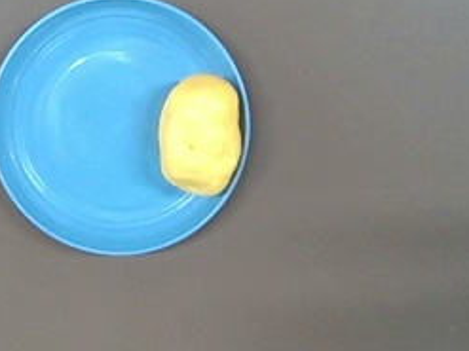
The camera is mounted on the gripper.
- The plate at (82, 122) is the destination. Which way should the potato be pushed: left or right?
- Left.
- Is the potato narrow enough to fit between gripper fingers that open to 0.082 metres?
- Yep.
